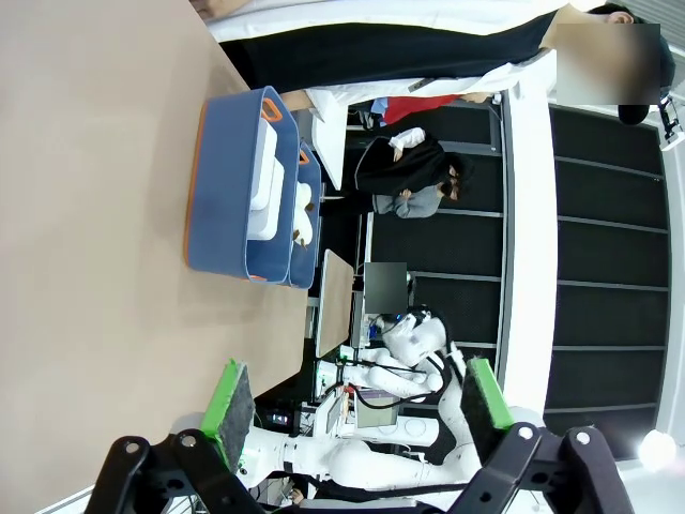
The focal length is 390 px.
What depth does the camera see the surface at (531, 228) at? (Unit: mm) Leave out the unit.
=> 4009
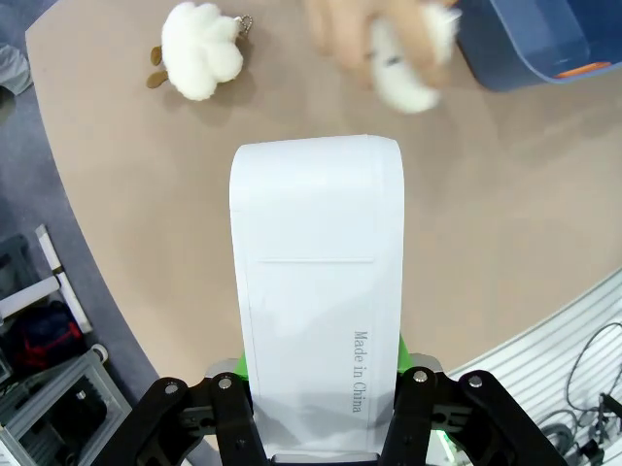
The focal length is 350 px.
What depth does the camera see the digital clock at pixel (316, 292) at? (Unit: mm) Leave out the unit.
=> 95
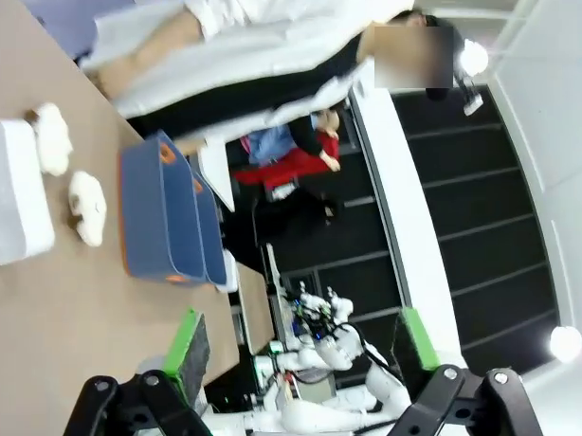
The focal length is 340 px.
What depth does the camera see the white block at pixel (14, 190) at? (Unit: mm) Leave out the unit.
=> 240
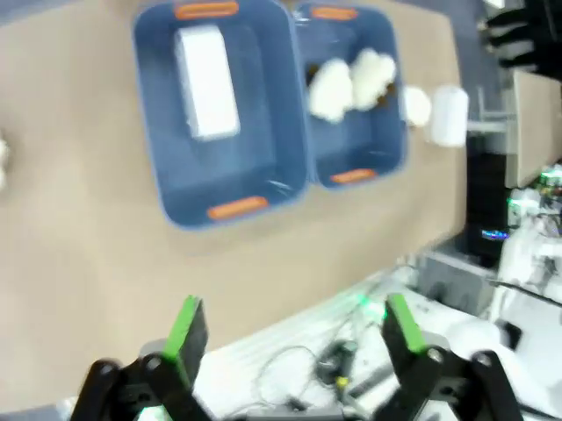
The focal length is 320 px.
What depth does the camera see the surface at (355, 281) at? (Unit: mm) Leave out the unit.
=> 684
